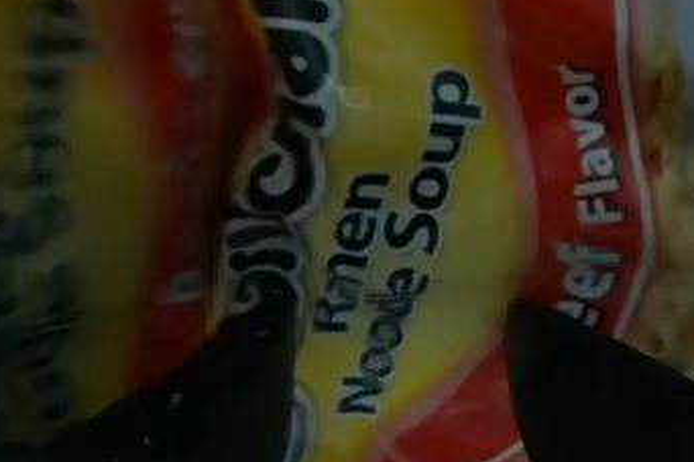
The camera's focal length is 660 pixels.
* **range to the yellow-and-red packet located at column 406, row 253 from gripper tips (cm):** 1.5
